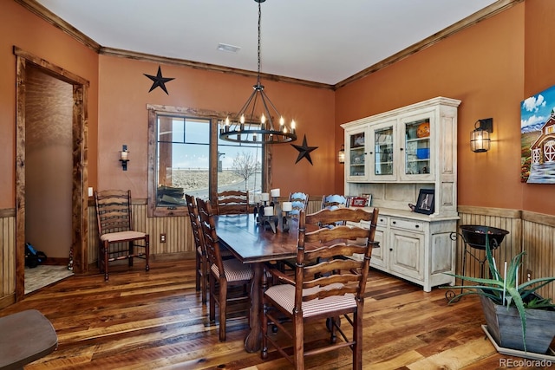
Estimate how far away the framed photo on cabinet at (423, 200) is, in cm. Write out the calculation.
Edge pixels: (424, 188), (424, 214)
True span: about 32.1 cm
Apparent span = 214 - 188 = 26 px
Focal length: about 300 px
Depth = focal length * true span / apparent span = 300 * 32.1 / 26 = 370.4 cm
